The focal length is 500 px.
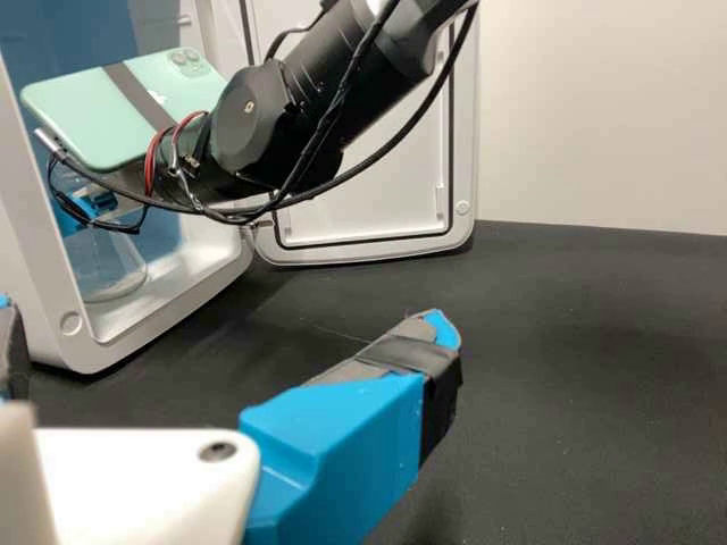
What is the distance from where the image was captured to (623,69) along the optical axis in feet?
2.007

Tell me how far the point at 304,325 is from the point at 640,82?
488 mm

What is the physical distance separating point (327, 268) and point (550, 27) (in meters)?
0.396

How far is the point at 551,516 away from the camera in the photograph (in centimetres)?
27.9

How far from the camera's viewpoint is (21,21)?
575 mm

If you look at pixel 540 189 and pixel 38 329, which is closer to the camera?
pixel 38 329

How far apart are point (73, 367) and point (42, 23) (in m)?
0.426

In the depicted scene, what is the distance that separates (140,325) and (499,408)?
32.3cm

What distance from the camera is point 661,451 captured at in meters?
0.316

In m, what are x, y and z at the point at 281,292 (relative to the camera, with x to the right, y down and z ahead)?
(-0.089, 0.020, 0.565)

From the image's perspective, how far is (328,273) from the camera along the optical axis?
1.991 feet

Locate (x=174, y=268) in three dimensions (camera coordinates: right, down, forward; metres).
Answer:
(-0.212, -0.007, 0.580)

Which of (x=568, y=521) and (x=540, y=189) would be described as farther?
(x=540, y=189)

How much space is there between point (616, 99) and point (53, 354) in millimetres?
656

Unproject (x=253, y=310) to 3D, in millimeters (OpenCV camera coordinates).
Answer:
(-112, 38, 529)

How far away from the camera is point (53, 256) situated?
0.398m

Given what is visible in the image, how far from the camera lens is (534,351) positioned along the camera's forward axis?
1.389 ft

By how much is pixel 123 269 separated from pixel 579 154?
574 mm

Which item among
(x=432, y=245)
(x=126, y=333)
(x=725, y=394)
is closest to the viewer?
(x=725, y=394)

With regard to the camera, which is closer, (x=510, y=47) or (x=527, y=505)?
(x=527, y=505)

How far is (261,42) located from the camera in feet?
1.731

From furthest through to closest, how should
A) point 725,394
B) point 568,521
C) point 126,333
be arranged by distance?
point 126,333 > point 725,394 > point 568,521

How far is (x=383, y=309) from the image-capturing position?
510mm
